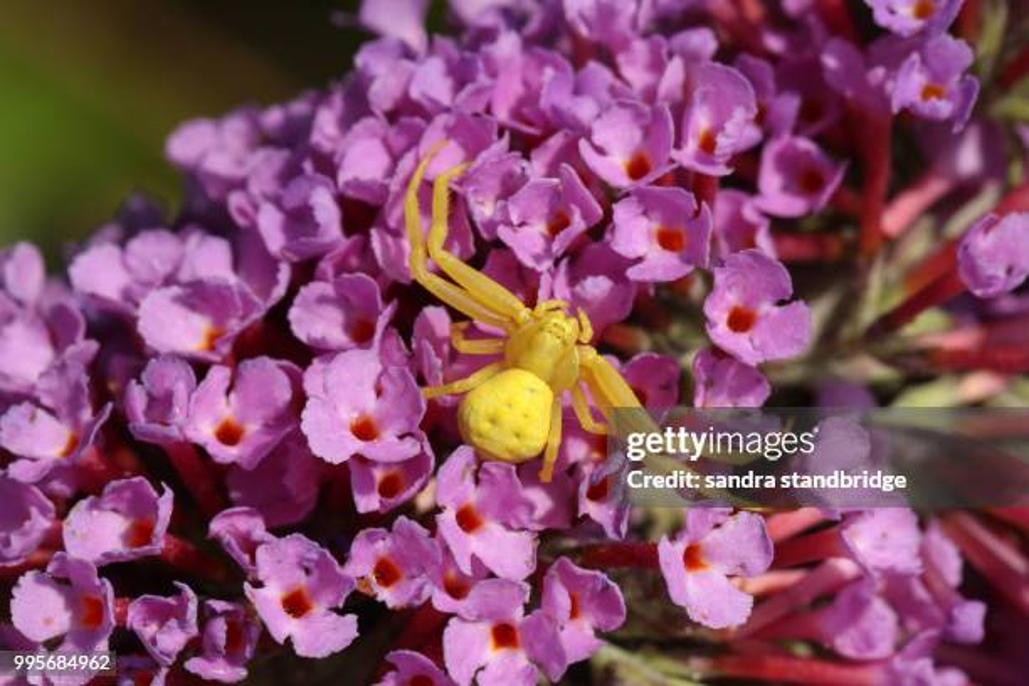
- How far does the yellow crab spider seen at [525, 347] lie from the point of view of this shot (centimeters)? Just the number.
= 12.0
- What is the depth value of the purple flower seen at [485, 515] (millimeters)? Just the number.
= 115
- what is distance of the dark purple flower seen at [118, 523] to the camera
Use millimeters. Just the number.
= 117
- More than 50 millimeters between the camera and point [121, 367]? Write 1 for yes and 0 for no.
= 1
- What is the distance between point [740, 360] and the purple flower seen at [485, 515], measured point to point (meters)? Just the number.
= 0.016
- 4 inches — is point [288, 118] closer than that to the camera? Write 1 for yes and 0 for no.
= 0
